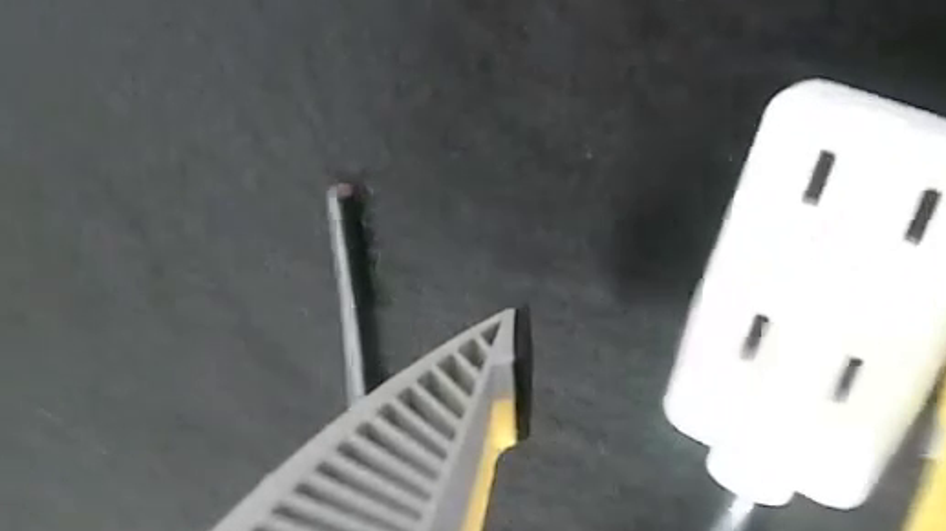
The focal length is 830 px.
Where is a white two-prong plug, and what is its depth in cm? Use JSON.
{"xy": [875, 209], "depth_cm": 11.2}
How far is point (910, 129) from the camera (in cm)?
10.8
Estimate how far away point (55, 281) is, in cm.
21.1
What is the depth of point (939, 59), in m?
0.117
